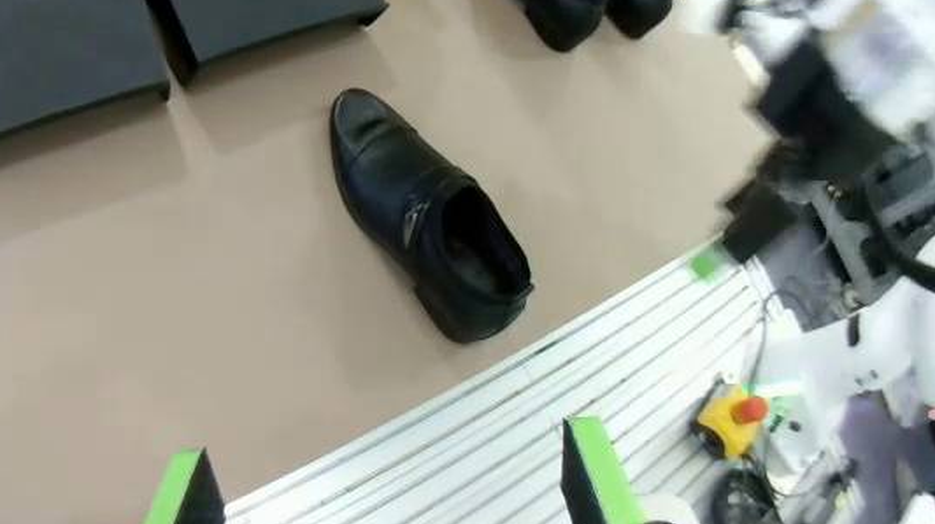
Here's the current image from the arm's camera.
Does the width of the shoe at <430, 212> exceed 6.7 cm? Yes.
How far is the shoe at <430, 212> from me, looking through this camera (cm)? 52.4
